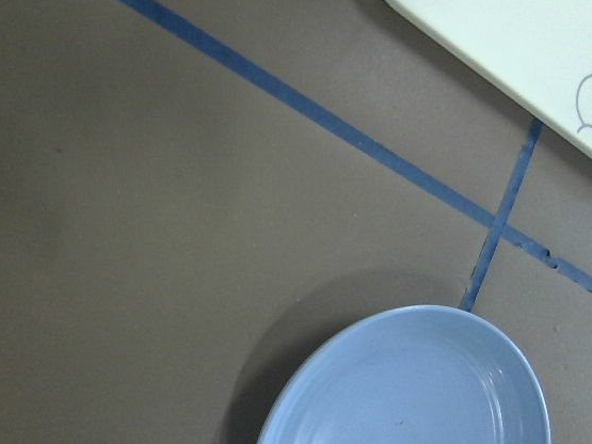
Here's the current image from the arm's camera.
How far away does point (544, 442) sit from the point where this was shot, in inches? Roughly 12.5 inches from the viewpoint.
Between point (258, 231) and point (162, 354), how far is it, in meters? They're about 0.081 meters apart.
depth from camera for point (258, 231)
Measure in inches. I'd estimate 10.6 inches.
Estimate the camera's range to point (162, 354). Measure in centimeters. Depth: 25.2 centimeters.
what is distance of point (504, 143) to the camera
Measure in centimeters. About 33.0 centimeters from the camera.
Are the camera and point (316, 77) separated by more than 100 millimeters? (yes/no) yes
